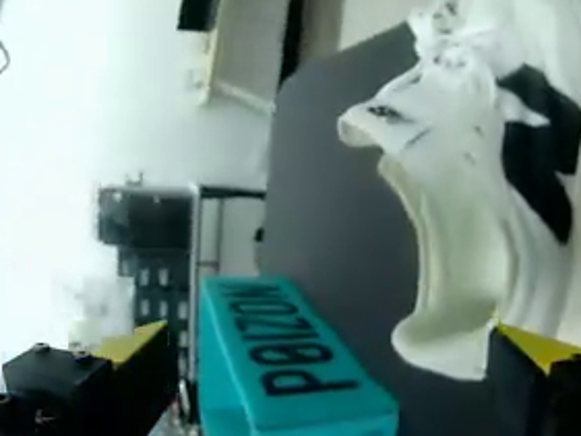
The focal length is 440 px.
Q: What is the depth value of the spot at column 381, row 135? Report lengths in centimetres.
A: 20.1 cm
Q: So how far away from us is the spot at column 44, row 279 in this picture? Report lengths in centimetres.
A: 295.1 cm
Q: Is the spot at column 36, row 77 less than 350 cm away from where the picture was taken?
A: yes
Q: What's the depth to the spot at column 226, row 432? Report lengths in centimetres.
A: 73.1 cm
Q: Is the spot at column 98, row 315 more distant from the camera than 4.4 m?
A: no
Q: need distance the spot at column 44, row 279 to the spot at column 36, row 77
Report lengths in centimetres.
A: 148.9 cm
